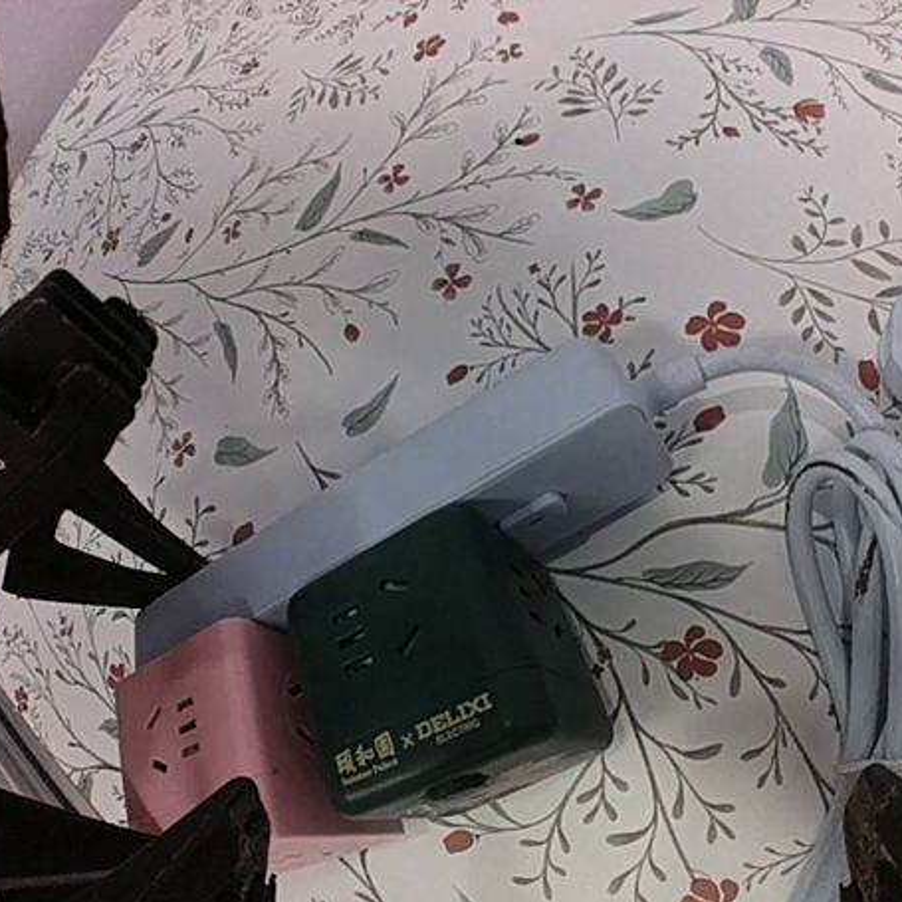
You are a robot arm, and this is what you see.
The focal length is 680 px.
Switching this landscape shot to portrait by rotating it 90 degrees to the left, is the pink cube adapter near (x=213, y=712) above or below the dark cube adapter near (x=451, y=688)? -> Below
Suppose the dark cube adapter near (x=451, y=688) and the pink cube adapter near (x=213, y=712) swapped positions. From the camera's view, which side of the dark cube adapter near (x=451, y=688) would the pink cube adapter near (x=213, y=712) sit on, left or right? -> Right
